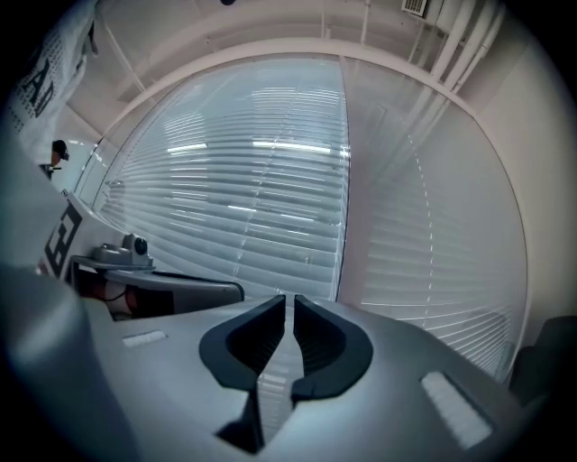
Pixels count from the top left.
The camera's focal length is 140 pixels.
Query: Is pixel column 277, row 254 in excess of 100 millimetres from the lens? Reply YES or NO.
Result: YES
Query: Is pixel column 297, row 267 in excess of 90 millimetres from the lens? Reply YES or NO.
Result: YES
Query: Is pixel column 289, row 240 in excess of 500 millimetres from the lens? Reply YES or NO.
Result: NO
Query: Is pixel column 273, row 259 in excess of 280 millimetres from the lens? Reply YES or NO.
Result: NO
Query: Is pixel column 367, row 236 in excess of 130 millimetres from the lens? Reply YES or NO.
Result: YES
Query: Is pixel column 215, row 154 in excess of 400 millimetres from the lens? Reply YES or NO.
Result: NO
